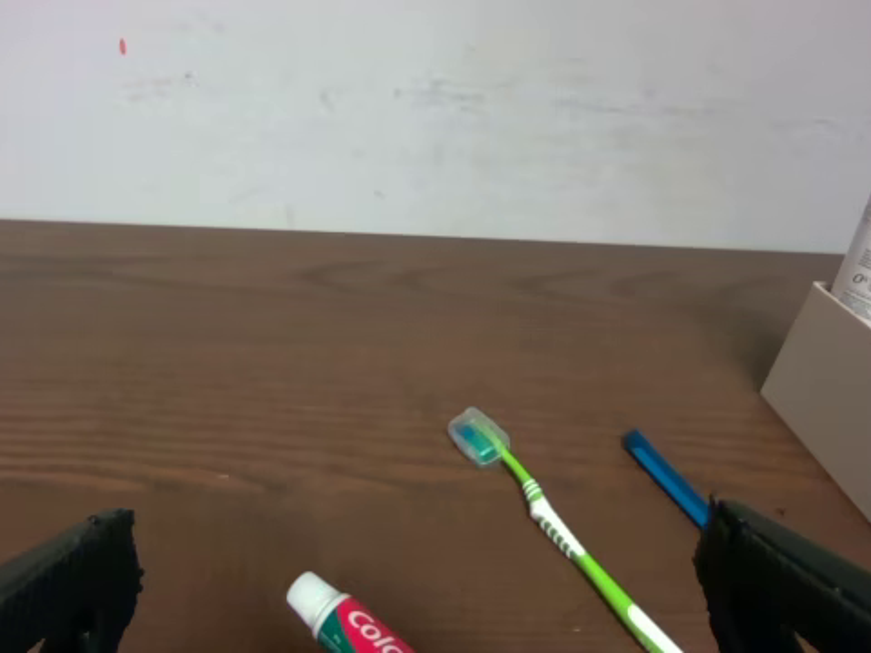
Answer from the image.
> Looking through the wrist camera, do I go up or down to face the red-and-teal toothpaste tube head-on?
Down.
> Depth of the toothbrush at 481,438 from the viewer, in millimeters?
348 millimetres.
> The red-and-teal toothpaste tube on the left side of the tool? (Y/N)
Y.
> The red-and-teal toothpaste tube — how far ahead of the fingertips along the approach axis, in millimeters?
86 millimetres.
> The toothbrush at 481,438 — left of the gripper or not? (Y/N)
N.
